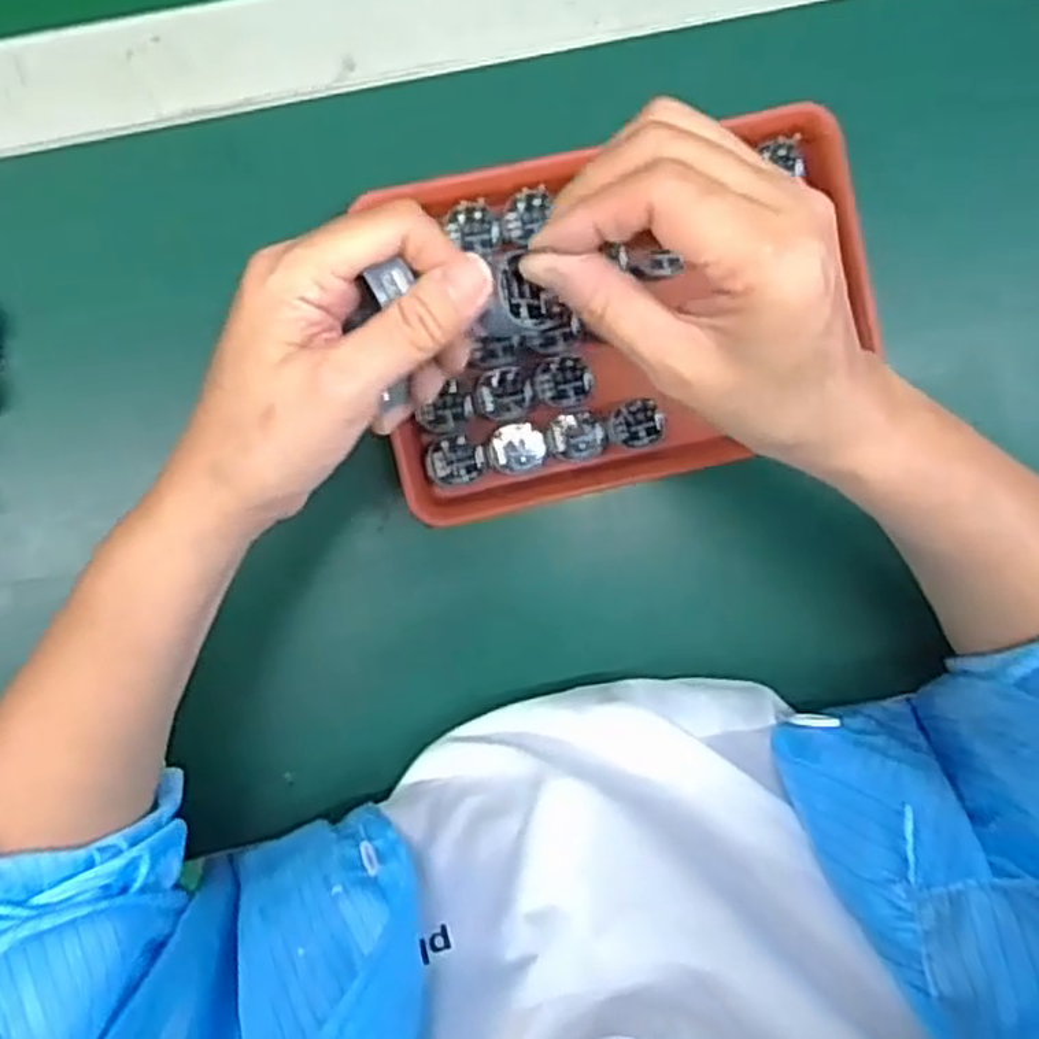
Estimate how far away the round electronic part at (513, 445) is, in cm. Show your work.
Opposite edges: (486, 448), (547, 448)
Real span ≈ 2.9 cm
Apparent span = 547 - 486 = 61 px
Focal length ≈ 930 px
Distance from the camera = focal length · real span / apparent span = 930 · 2.9 / 61 = 44.2 cm
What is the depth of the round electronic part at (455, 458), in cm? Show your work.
Opposite edges: (424, 461), (486, 461)
Real span ≈ 3.0 cm
Apparent span = 486 - 424 = 62 px
Distance from the camera = focal length · real span / apparent span = 930 · 3.0 / 62 = 45.0 cm
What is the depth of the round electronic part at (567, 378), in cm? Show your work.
Opposite edges: (532, 380), (594, 380)
Real span ≈ 3.0 cm
Apparent span = 594 - 532 = 62 px
Distance from the camera = focal length · real span / apparent span = 930 · 3.0 / 62 = 45.0 cm
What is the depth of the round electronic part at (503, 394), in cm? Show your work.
Opposite edges: (472, 395), (534, 395)
Real span ≈ 3.0 cm
Apparent span = 534 - 472 = 62 px
Distance from the camera = focal length · real span / apparent span = 930 · 3.0 / 62 = 45.0 cm
